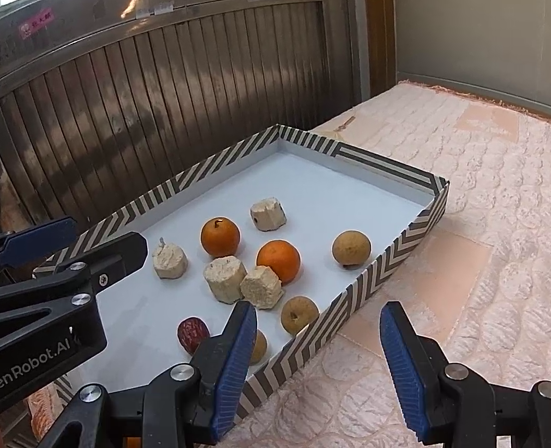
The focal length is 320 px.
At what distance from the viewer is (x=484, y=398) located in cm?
5.6

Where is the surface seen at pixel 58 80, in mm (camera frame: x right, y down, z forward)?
(-270, -172, 298)

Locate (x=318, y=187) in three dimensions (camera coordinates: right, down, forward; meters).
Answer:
(0.043, -0.038, 0.326)

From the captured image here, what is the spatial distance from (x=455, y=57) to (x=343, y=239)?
0.672 m

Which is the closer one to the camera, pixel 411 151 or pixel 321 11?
pixel 411 151

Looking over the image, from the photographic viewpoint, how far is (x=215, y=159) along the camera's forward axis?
1.129 feet

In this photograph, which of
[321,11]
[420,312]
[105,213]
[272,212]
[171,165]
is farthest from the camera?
[321,11]

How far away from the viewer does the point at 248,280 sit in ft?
0.703

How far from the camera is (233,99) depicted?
0.505 metres

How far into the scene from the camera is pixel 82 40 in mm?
291

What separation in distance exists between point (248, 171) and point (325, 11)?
1.453ft

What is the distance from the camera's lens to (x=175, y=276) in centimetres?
25.2

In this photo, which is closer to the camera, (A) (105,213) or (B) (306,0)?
(A) (105,213)

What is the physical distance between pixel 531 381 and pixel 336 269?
0.536 feet

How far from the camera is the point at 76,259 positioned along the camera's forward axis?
113 millimetres

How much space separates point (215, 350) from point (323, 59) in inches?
26.26

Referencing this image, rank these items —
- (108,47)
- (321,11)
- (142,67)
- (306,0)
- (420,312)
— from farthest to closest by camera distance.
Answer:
(321,11) > (306,0) > (142,67) > (108,47) > (420,312)

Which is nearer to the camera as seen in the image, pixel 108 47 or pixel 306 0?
pixel 108 47

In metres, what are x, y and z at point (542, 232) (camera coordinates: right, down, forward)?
(0.244, 0.007, 0.220)

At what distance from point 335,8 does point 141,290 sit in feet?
2.144

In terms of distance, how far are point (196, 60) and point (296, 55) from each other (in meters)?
0.223

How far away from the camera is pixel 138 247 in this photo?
5.78 inches

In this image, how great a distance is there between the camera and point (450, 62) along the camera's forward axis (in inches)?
24.45
